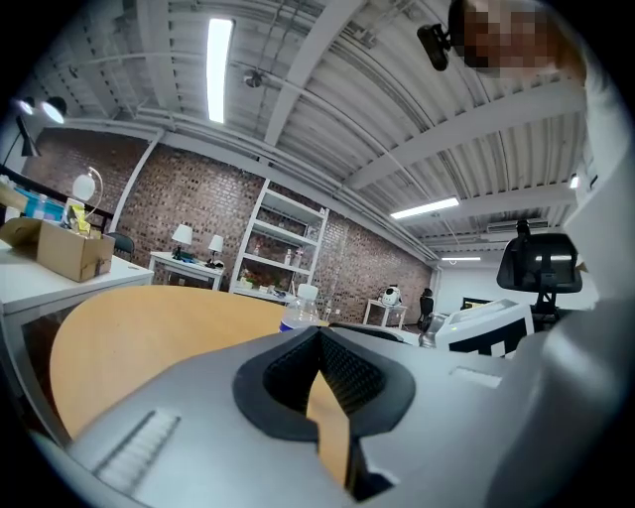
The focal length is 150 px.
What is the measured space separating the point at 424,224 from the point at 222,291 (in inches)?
183.91

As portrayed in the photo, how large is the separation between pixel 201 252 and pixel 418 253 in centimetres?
569.7

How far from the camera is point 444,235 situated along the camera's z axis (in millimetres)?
3544

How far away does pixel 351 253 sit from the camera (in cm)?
316.0

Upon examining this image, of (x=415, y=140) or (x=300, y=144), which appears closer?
(x=415, y=140)

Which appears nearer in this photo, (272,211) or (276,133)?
(276,133)

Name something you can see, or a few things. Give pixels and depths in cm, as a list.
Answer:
- bottle [298,310]: 22.5 cm

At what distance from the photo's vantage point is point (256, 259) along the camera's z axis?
66.91 inches

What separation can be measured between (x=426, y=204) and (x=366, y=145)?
1236 millimetres

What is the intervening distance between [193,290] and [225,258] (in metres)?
1.546

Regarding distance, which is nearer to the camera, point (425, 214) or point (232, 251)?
point (232, 251)

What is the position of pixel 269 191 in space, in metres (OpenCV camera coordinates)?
(-0.582, -0.769, 1.744)

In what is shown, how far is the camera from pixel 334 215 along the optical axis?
2978 millimetres

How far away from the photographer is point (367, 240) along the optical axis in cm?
338.8

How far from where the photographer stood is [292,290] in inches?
95.17

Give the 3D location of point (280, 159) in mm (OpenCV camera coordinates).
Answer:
(-550, -1456, 2049)

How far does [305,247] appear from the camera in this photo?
2579 mm

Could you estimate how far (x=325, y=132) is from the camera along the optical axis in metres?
1.812
